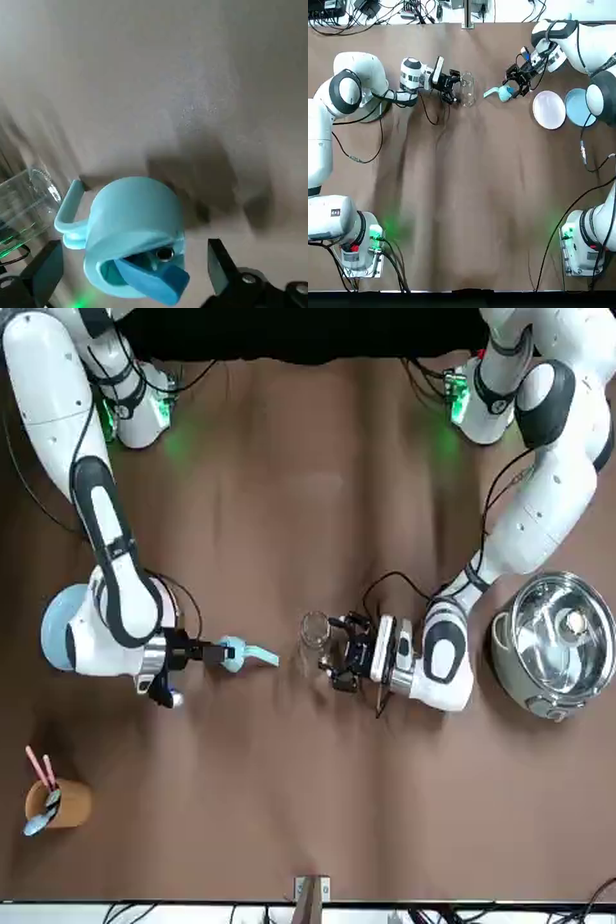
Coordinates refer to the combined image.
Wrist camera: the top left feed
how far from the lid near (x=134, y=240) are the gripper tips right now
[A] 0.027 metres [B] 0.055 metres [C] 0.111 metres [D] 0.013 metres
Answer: A
